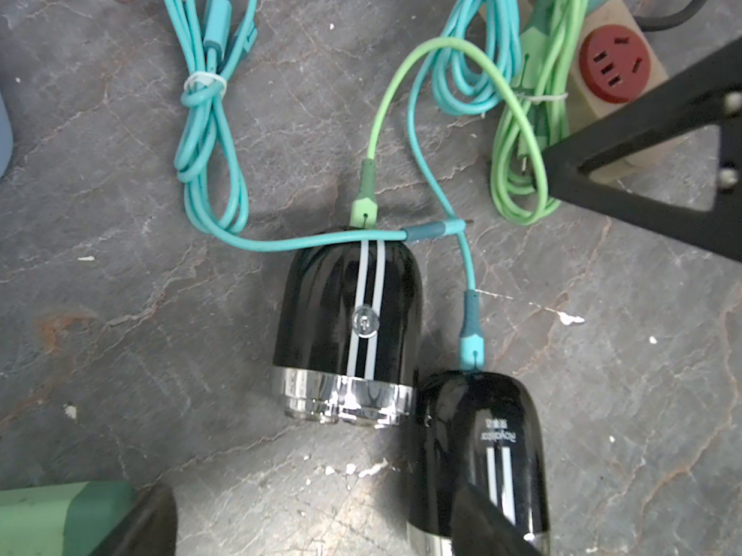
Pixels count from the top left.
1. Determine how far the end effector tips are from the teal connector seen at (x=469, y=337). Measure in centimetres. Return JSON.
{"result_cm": 10.2}
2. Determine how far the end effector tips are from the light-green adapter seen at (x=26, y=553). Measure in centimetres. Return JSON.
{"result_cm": 9.0}
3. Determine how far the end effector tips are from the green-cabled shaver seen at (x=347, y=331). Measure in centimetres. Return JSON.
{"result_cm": 5.7}
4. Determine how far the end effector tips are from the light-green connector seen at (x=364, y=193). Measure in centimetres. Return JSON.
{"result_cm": 11.1}
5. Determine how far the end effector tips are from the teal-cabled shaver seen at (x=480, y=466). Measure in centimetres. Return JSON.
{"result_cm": 8.2}
